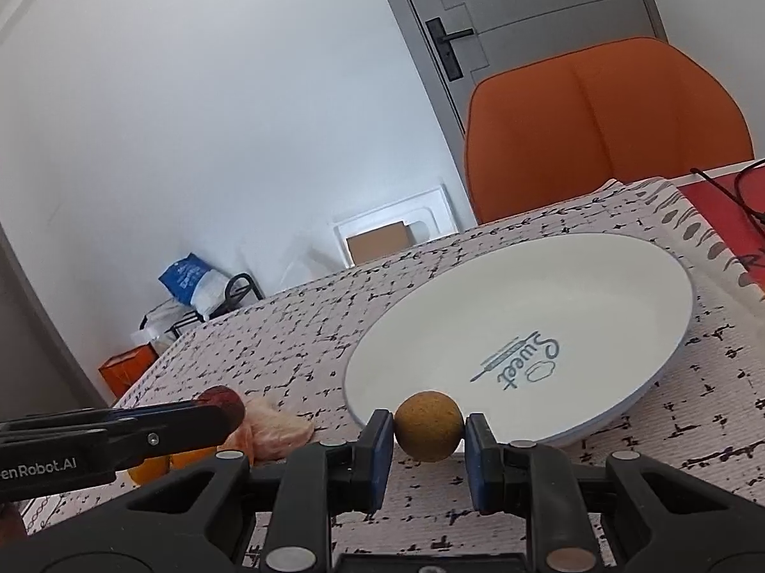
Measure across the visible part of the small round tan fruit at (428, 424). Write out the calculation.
Physical size ≈ 2.0 cm
Edge pixels: (428, 391), (428, 462)
Apparent size = 462 - 391 = 71 px
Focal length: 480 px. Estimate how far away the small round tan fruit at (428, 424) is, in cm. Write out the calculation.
Depth = focal length * physical size / apparent size = 480 * 2.0 / 71 = 13.5 cm
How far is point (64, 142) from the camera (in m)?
1.79
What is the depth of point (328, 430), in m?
0.30
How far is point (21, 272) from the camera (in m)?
2.01
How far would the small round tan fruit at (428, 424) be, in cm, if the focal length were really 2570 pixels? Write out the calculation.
Depth = focal length * physical size / apparent size = 2570 * 2.0 / 71 = 72.4 cm
